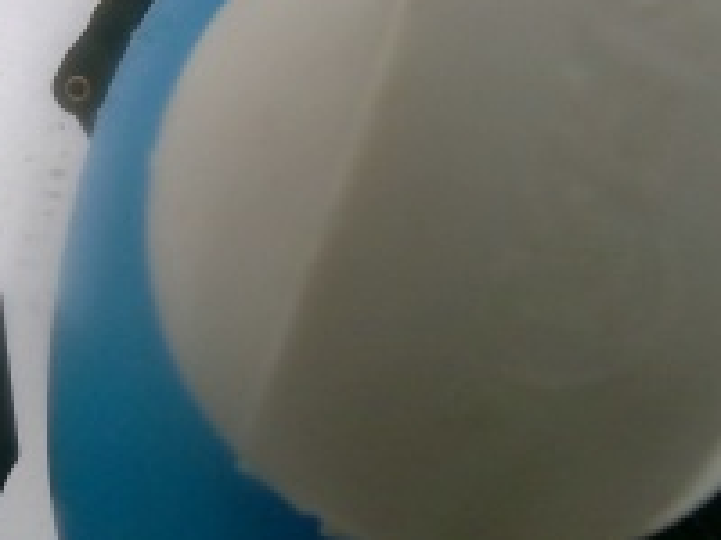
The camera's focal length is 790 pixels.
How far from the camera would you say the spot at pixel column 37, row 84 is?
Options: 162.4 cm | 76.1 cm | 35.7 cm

35.7 cm

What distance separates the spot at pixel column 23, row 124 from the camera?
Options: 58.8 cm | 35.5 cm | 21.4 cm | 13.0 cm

35.5 cm

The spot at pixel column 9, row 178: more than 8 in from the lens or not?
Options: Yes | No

Yes

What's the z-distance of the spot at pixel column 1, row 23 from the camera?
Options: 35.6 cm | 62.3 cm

35.6 cm

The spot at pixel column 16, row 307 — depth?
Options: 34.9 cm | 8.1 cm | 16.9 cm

34.9 cm

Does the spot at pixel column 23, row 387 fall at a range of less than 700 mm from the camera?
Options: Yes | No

Yes

